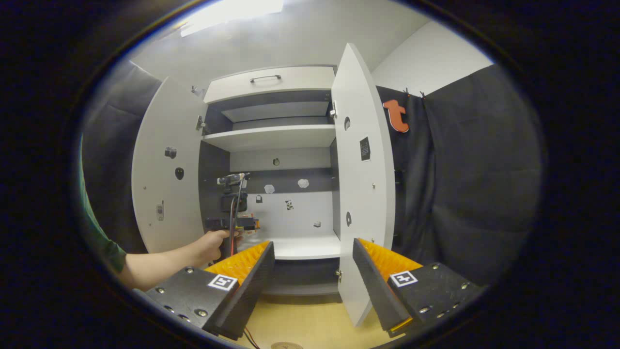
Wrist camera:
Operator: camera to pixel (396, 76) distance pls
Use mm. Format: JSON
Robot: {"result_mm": 1223}
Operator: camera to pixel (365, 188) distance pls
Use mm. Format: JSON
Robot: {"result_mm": 254}
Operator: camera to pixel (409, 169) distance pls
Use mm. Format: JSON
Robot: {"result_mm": 862}
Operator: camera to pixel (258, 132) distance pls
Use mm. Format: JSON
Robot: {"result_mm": 452}
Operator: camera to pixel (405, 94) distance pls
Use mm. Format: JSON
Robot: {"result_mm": 901}
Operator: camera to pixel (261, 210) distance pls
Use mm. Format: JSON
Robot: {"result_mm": 705}
